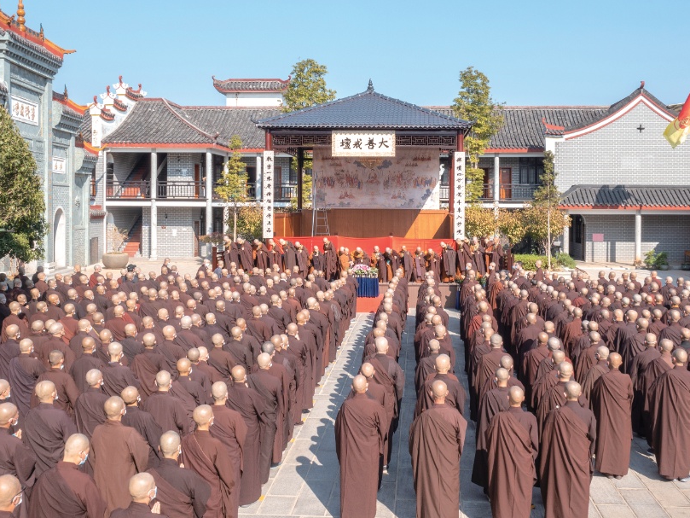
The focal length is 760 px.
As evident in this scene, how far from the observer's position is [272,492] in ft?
27.1

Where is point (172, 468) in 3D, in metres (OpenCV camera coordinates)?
(-1.26, 1.54, 5.70)

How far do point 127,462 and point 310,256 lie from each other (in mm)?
17307

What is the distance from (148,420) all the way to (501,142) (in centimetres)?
2991

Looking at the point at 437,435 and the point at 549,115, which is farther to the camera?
the point at 549,115

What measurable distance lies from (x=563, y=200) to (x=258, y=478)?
25.5 meters

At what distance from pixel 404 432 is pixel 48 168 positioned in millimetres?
20165

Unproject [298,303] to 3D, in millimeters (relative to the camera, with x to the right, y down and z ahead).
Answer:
(-921, 892, 15463)

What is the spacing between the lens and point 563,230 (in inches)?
1240

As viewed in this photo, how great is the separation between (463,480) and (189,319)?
451cm

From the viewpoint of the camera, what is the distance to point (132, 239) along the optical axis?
3802 cm

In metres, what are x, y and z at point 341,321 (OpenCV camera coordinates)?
(-0.07, 1.27, 15.67)

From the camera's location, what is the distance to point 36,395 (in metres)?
7.62

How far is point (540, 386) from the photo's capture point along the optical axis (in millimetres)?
8649

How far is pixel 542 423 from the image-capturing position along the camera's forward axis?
313 inches

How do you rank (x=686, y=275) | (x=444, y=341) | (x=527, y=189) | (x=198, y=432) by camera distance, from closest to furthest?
(x=198, y=432)
(x=444, y=341)
(x=686, y=275)
(x=527, y=189)

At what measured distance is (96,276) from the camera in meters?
17.6

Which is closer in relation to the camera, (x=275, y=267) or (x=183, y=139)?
(x=275, y=267)

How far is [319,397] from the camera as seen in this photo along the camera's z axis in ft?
40.2

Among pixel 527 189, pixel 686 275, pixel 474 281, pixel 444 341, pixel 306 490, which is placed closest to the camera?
pixel 306 490

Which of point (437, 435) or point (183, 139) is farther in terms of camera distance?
point (183, 139)

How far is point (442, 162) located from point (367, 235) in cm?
745

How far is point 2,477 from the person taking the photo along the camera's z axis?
498 cm
